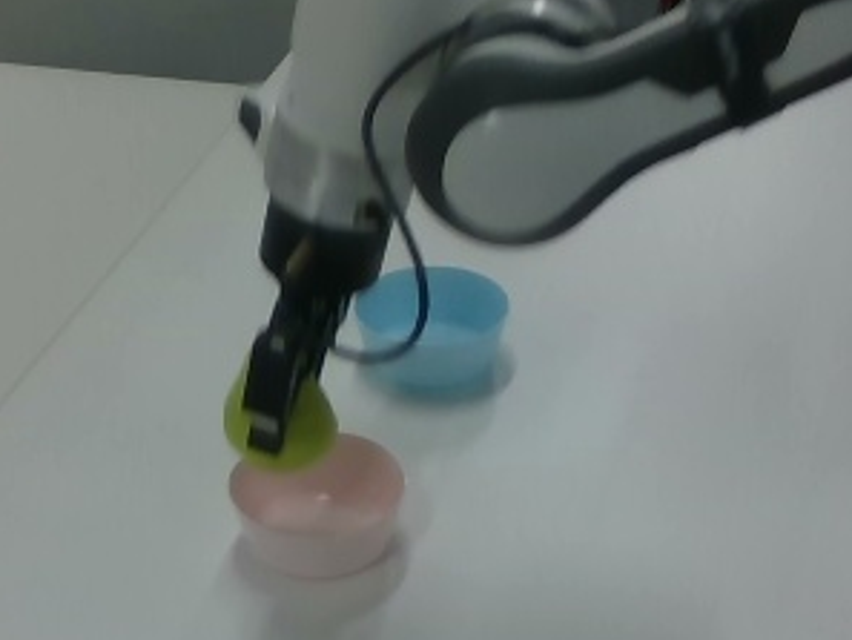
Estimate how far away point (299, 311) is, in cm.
102.8
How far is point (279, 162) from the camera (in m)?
0.98
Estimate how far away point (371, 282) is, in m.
1.03
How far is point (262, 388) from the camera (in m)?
1.03
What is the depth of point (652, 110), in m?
0.82
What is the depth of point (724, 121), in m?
0.83
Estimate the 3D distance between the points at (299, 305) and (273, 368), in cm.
4.1
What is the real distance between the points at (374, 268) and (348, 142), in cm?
9.8
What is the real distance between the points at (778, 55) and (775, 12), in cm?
2.0
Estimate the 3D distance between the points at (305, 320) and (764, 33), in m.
0.32
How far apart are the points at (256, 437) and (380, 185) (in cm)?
18.9
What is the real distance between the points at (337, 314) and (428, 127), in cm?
23.1
